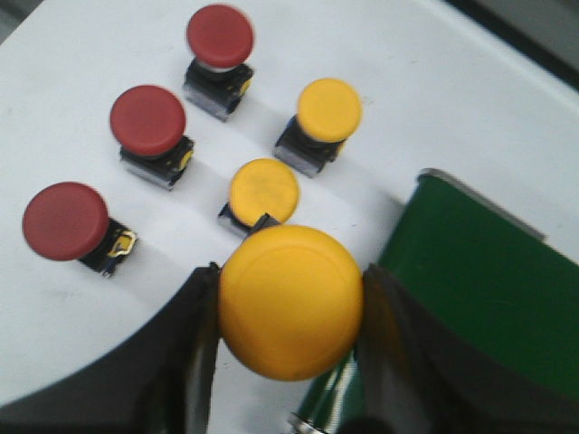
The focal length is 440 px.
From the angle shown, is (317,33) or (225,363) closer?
(225,363)

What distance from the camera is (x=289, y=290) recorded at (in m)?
0.116

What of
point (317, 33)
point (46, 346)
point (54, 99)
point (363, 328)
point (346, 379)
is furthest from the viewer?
point (317, 33)

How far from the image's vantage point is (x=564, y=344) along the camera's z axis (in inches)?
9.84

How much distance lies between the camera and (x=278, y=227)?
12.5cm

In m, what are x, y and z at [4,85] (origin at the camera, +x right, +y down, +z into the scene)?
(-0.188, -0.074, 0.295)

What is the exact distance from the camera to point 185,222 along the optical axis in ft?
0.971

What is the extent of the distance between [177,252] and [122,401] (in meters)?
0.235

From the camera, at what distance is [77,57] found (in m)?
0.309

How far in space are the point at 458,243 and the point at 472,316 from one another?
40mm

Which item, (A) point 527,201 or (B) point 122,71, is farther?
(A) point 527,201

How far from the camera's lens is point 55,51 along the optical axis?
307 millimetres

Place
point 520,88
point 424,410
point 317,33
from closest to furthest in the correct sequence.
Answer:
1. point 424,410
2. point 317,33
3. point 520,88

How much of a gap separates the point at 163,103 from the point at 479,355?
0.200m

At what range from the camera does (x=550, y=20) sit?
349 millimetres

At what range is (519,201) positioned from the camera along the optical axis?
34.9cm

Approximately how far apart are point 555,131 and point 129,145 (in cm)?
33.4

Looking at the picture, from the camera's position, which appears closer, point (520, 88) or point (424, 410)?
point (424, 410)

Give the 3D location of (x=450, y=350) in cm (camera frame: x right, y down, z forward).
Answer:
(2.9, 2.8, 8.1)

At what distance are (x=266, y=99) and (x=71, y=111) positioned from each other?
13.3cm

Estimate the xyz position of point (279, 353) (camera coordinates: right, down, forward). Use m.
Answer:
(-0.003, 0.040, 0.114)

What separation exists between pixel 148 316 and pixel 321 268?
0.638ft

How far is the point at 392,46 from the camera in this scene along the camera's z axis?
0.359 metres
